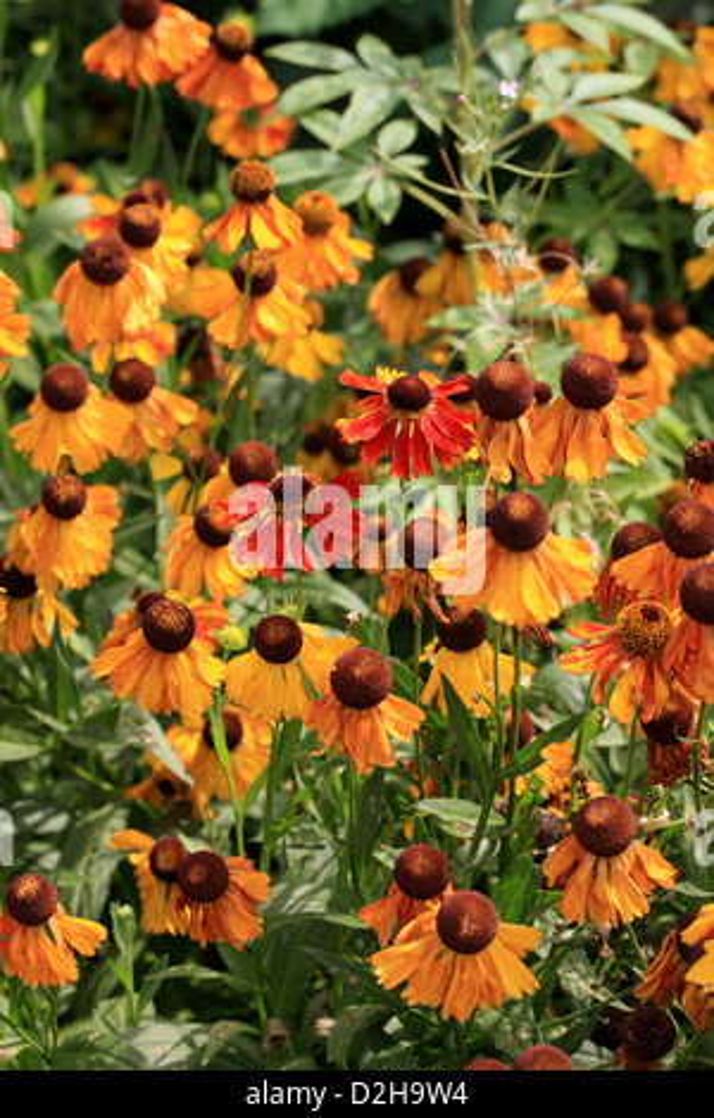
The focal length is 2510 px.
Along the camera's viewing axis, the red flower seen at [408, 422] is 79 cm out.
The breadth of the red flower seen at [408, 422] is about 5 cm.
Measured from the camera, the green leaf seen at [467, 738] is 78 cm away.
